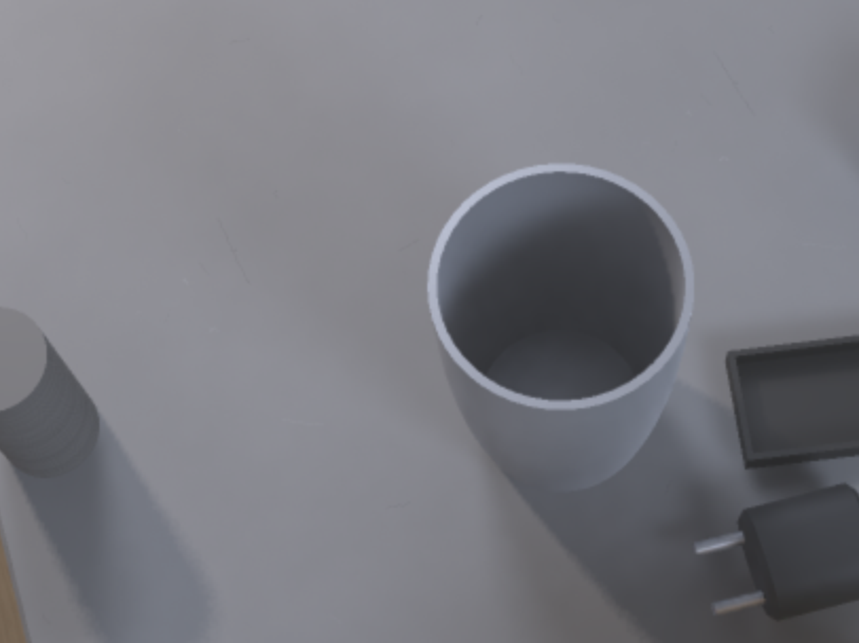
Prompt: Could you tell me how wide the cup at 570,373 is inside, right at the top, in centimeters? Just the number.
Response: 6.7

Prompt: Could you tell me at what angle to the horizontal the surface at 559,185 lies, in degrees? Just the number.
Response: 90

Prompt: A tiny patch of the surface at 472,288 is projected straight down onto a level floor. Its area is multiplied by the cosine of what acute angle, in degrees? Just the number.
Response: 87

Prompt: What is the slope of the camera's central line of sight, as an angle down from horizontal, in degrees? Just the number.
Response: 69

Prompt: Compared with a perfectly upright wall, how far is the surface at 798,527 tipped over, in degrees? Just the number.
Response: 86

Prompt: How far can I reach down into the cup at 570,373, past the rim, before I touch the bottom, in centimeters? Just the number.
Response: 10.4

